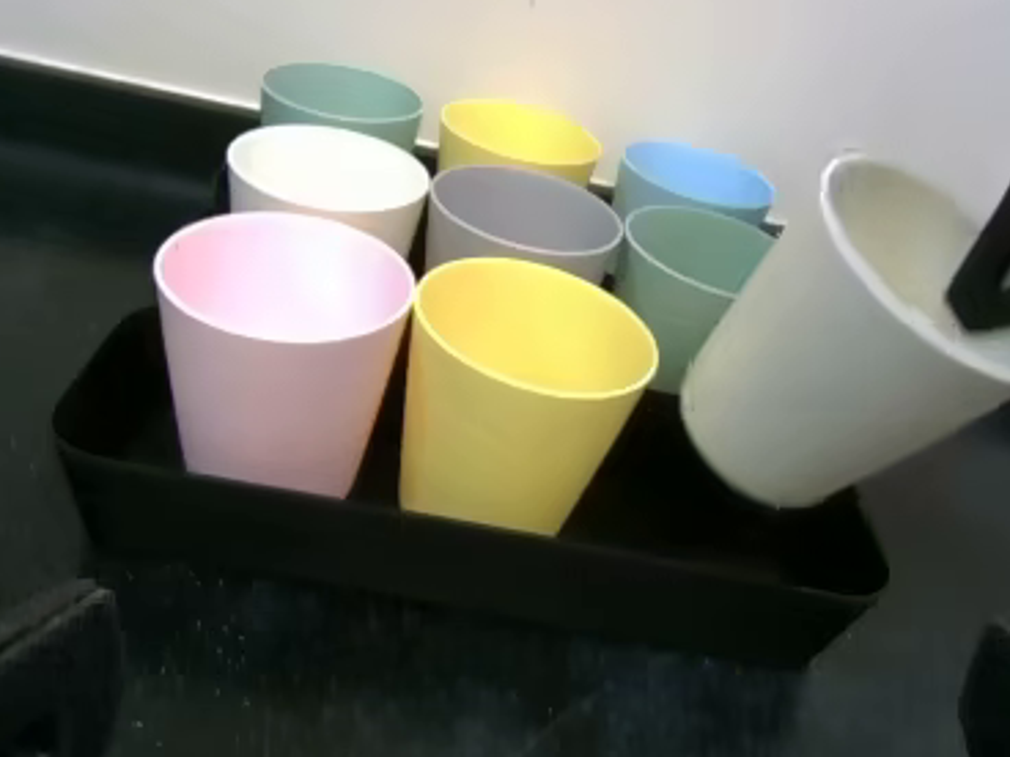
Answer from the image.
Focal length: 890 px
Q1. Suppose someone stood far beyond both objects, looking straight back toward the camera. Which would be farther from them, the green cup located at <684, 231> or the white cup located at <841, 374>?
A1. the white cup

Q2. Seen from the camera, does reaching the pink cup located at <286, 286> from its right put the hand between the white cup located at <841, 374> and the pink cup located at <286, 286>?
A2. yes

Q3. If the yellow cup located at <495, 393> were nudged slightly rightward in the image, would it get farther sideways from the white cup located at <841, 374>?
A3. no

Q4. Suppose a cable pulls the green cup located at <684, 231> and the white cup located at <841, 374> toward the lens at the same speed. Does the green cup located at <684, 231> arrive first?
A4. no

